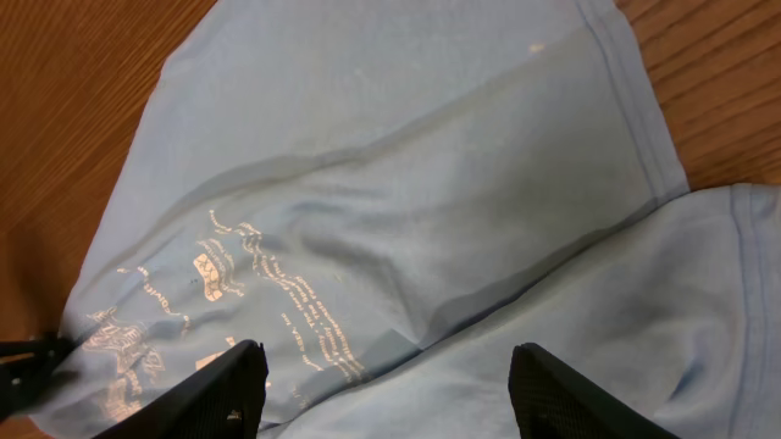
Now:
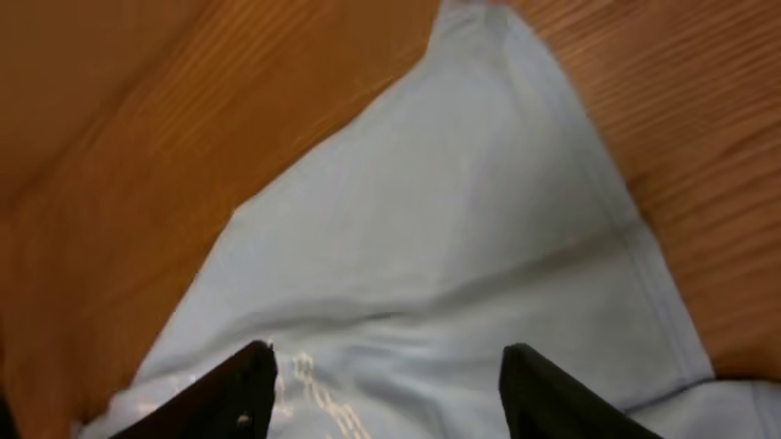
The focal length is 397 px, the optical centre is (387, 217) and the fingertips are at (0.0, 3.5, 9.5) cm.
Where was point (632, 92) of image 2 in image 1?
out of view
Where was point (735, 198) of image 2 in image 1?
out of view
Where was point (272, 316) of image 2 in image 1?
[213, 189]
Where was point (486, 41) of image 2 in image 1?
out of view
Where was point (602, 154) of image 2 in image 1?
out of view
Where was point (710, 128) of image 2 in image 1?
out of view
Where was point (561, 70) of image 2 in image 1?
out of view
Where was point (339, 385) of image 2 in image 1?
[287, 249]
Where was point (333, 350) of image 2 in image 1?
[278, 211]
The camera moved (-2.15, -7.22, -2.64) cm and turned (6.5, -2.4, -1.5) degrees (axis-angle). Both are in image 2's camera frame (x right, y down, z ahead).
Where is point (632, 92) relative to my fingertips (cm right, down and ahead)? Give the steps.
Same point in image 1: out of view, so can't triangulate
Depth ≈ 20.6 cm
Right of the camera ≈ 12.9 cm
Down from the camera ≈ -6.6 cm
From the fingertips = (right, down, depth) - fingertips = (12.9, -6.6, 20.6) - (0.0, 3.5, 9.5) = (12.9, -10.1, 11.1) cm
Would closing now pinch that exact spot? no
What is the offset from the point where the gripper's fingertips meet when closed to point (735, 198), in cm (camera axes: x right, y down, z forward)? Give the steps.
Same point in image 1: out of view, so can't triangulate
Depth ≈ 19.4 cm
Right of the camera ≈ 17.2 cm
Down from the camera ≈ -1.0 cm
From the fingertips = (right, down, depth) - fingertips = (17.2, -1.0, 19.4) - (0.0, 3.5, 9.5) = (17.2, -4.5, 9.9) cm
Would closing now pinch that exact spot? no
